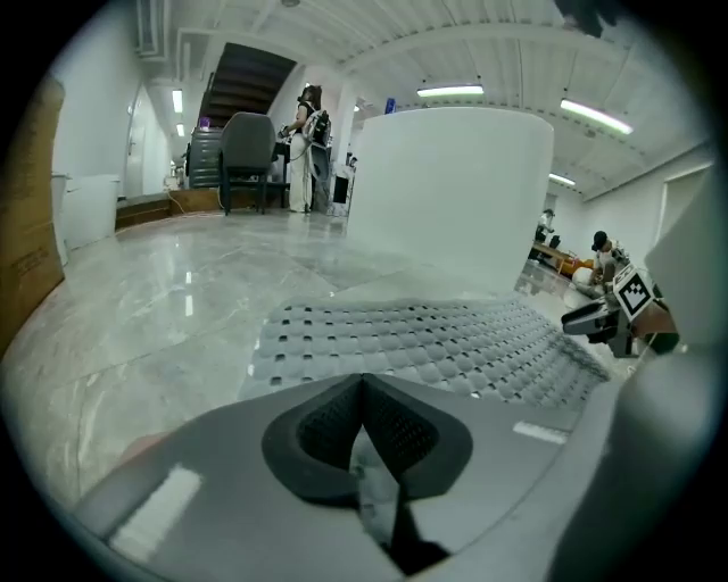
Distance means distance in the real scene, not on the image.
Calculate the distance from the spot at [371, 243] to the spot at [364, 250].
Approximately 14.0 centimeters
Find the mat. Give the pixel, then the depth in centimetres. Don't guess: give n/a if it isn't shown.
[432, 340], 22.8 centimeters
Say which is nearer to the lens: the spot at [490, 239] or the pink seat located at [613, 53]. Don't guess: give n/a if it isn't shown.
n/a
